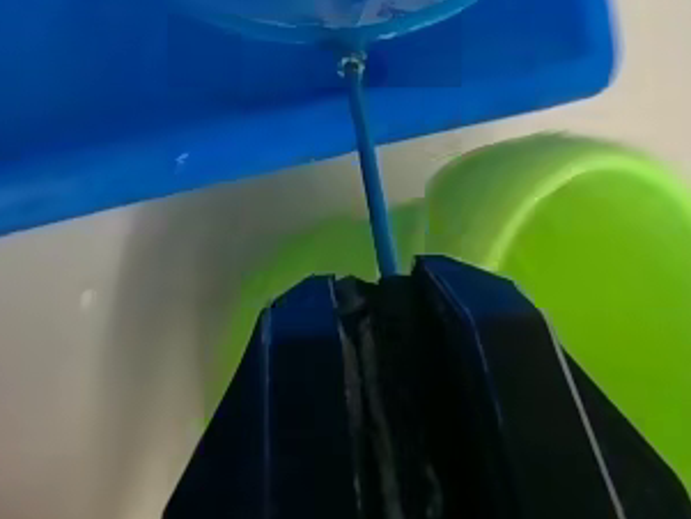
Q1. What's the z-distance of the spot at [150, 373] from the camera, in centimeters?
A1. It's 20.8 cm away.

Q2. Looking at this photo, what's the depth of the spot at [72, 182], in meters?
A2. 0.150 m from the camera.

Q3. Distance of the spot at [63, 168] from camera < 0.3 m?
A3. Yes.

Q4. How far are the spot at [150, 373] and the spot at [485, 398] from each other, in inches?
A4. Around 6.1 in.

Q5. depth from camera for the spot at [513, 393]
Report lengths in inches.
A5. 2.6 in from the camera.

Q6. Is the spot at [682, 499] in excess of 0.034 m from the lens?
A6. Yes.

